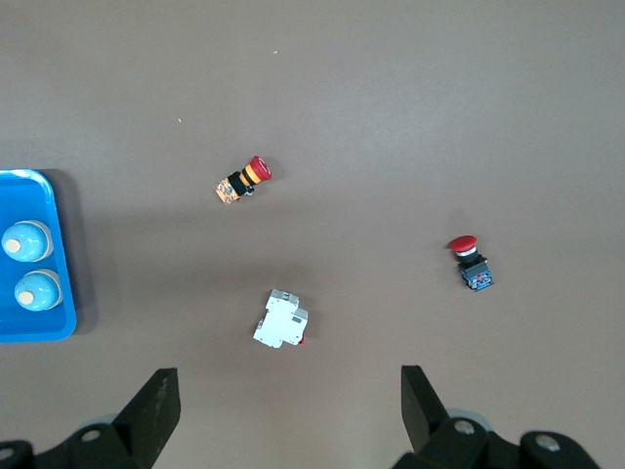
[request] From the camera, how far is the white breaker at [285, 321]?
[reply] Approx. 56.5 cm
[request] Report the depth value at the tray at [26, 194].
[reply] Approx. 56.8 cm
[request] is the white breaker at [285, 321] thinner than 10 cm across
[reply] Yes
